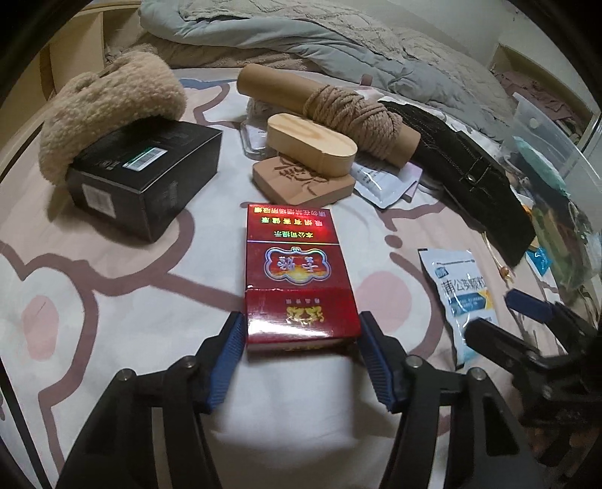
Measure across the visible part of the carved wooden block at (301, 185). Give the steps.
Actual size ≈ 7.9 cm
Edges: (252, 171), (343, 198)
Size in pixels = √((343 − 252)² + (198 − 171)²) = 95 px
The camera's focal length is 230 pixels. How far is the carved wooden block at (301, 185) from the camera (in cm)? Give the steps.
Distance = focal length × actual size / size in pixels = 230 × 7.9 / 95 = 19.1 cm
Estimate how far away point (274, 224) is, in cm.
13.4
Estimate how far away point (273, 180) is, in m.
0.17
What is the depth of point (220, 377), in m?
0.08
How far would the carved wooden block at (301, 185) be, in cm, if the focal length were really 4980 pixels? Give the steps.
Distance = focal length × actual size / size in pixels = 4980 × 7.9 / 95 = 414.1 cm
